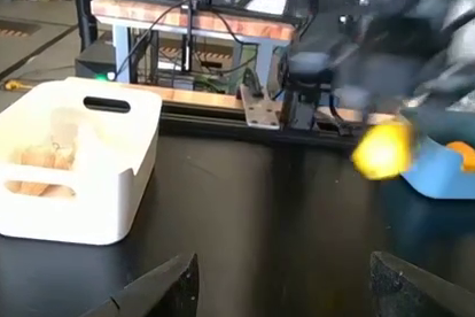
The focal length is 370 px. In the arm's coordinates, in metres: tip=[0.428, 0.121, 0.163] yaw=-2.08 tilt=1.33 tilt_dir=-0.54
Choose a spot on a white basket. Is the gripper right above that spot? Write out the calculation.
White basket: pixel (85, 218)
Where the gripper would land: below the picture
Gap right in the picture ≈ -0.147 m
Gap up in the picture ≈ 0.185 m
Picture right, in the arm's axes = (cos(yaw), sin(yaw)) = (cos(-2.08), sin(-2.08)) = (-0.487, -0.873)
Picture up, in the arm's axes = (-sin(yaw), cos(yaw)) = (0.873, -0.487)
Move = gap right × picture right + gap up × picture up = -0.147 × (-0.487, -0.873) + 0.185 × (0.873, -0.487) = (0.233, 0.038) m
Goal = tip + move = (0.428, 0.121) + (0.233, 0.038) = (0.661, 0.159) m
Length of the move = √(0.233² + 0.038²) = 0.236 m
Lined up (within 0.02 m)? 0.236 ≥ 0.02, so no
